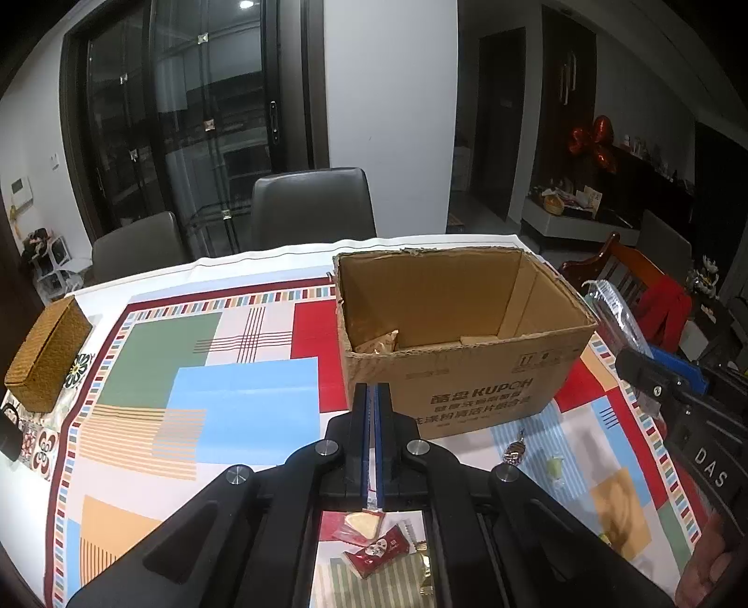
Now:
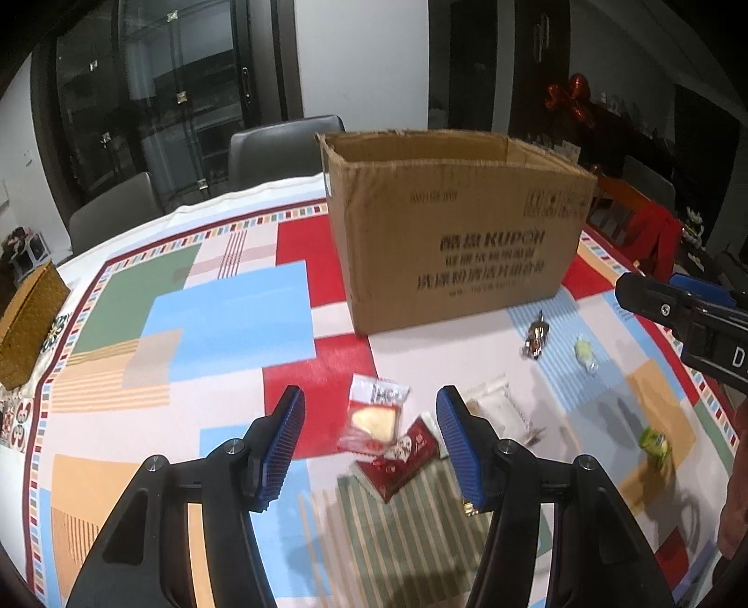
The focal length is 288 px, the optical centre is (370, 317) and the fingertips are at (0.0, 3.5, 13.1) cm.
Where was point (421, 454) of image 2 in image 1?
[394, 552]
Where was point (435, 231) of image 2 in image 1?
[427, 393]
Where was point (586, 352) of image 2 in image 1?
[557, 468]
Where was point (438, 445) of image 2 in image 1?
[408, 546]
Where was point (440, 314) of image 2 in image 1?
[428, 436]
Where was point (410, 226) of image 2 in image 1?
[404, 393]
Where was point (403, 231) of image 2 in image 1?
[398, 396]
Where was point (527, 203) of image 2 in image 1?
[517, 364]
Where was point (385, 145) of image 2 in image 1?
[398, 265]
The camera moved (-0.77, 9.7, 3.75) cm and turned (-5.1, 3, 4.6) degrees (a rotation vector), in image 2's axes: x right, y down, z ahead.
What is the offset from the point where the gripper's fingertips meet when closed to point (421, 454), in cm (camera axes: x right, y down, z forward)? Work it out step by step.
In image 1: (394, 552)
Lens distortion: too large to triangulate
Depth by eye ≈ 17.1 cm
Right of the camera ≈ 3.3 cm
Down from the camera ≈ 8.9 cm
From the fingertips = (right, down, depth) − fingertips = (3.3, 8.9, 17.1) − (0.0, 3.5, 13.1) = (3.3, 5.4, 4.0) cm
If I closed now, would that point be between the fingertips? no
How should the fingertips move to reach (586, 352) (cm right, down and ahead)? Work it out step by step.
In image 1: (557, 468)
Lens distortion: too large to triangulate
Depth by eye ≈ 22.4 cm
Right of the camera ≈ 21.4 cm
Down from the camera ≈ 3.4 cm
From the fingertips = (right, down, depth) − fingertips = (21.4, 3.4, 22.4) − (0.0, 3.5, 13.1) = (21.4, -0.1, 9.3) cm
If I closed now, would that point be between the fingertips? no
